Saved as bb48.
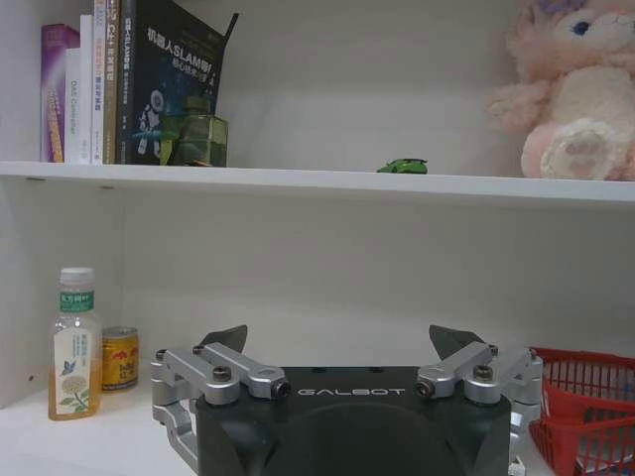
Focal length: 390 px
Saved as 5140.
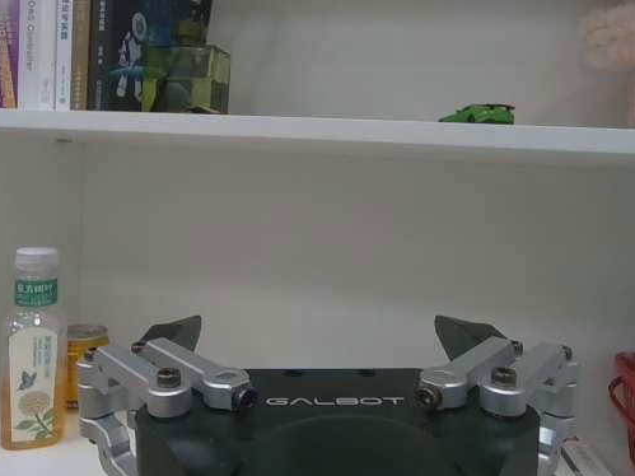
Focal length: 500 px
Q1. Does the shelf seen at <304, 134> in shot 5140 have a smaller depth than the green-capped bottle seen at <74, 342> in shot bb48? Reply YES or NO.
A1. YES

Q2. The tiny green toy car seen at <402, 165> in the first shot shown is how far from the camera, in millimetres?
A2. Around 439 millimeters

